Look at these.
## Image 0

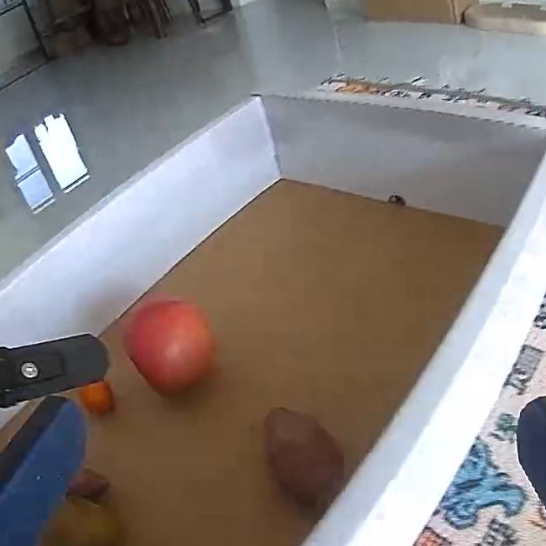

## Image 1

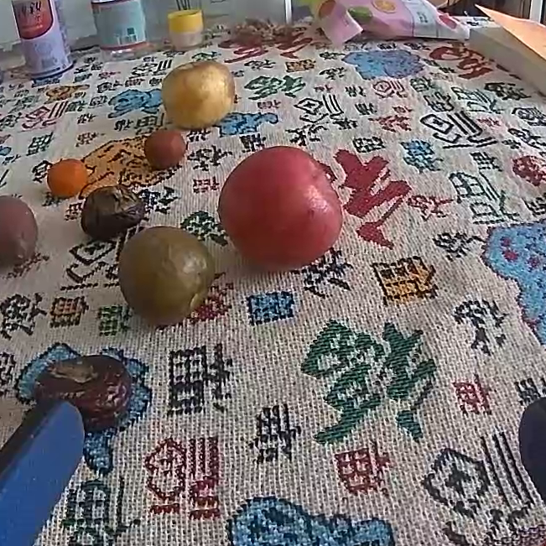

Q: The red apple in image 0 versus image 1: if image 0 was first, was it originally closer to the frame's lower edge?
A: Yes
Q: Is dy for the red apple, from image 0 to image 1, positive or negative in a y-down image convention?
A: Negative
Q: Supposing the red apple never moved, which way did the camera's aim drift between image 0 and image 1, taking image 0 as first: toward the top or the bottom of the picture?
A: The bottom
